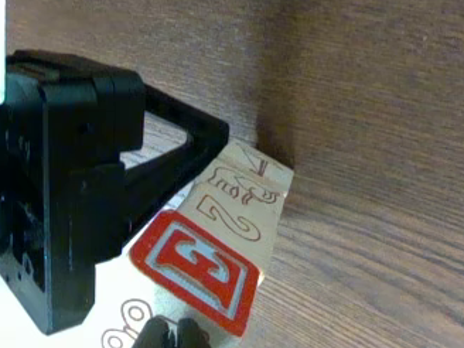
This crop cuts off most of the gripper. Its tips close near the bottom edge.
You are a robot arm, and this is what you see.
Depth-wise, along the approach, the red-edged block lies in front of the fingers by 0.03 metres.
